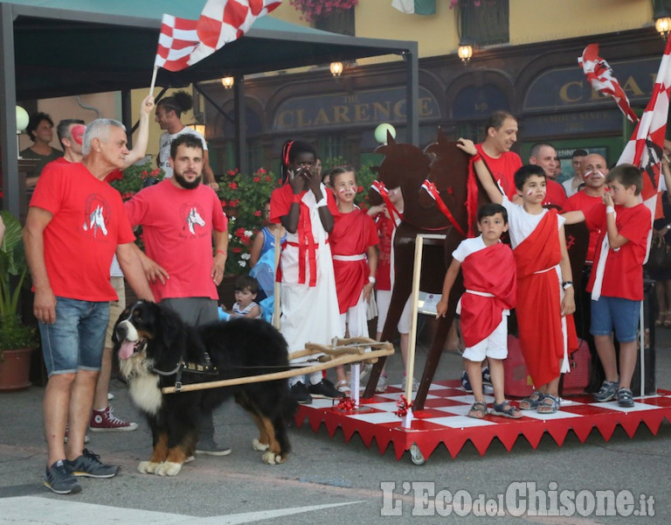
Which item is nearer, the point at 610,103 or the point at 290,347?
the point at 290,347

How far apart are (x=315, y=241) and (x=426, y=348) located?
3.90 meters

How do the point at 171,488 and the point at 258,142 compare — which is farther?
the point at 258,142

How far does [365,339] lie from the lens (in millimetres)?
6289

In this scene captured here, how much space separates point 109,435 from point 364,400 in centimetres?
171

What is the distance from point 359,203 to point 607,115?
28.3 feet

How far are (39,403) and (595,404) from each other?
4155 millimetres

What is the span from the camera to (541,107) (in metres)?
18.9

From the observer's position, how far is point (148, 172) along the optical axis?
1015 cm

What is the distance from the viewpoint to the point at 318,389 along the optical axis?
7383 mm

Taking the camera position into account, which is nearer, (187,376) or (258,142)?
(187,376)

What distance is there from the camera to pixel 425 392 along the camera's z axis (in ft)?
21.5

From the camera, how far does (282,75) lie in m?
22.6

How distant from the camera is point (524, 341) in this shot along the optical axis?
6656mm

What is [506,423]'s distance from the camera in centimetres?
616

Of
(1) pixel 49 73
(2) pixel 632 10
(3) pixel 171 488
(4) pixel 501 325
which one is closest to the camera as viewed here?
(3) pixel 171 488

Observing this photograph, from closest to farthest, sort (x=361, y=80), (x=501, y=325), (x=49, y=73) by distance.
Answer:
(x=501, y=325)
(x=49, y=73)
(x=361, y=80)

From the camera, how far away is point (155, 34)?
1145cm

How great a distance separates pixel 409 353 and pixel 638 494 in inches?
60.4

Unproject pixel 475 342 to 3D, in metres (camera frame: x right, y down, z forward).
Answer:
(0.86, 0.49, 6.34)

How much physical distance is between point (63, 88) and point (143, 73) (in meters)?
1.85

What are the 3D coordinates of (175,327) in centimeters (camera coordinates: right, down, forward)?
(-87, 35, 559)

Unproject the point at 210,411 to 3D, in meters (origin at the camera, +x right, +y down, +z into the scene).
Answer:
(-0.71, 0.84, 5.85)
